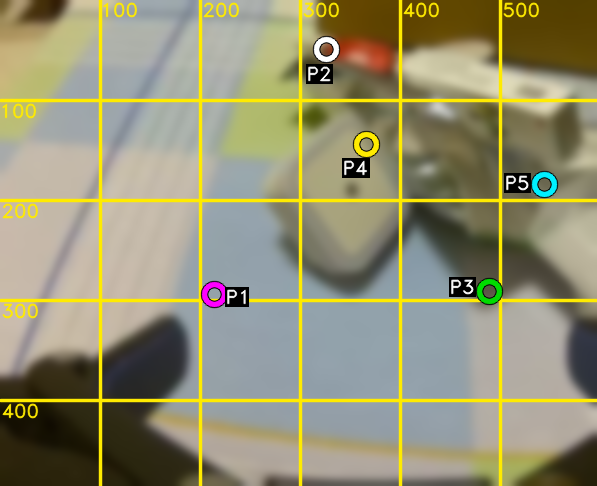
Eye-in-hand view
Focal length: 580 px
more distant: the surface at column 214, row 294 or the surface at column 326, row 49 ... the surface at column 326, row 49
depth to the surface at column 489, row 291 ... 11.4 inches
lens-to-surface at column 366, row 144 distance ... 11.5 inches
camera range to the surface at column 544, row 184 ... 11.6 inches
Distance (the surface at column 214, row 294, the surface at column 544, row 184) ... 7.3 inches
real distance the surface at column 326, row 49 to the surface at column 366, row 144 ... 4.7 inches
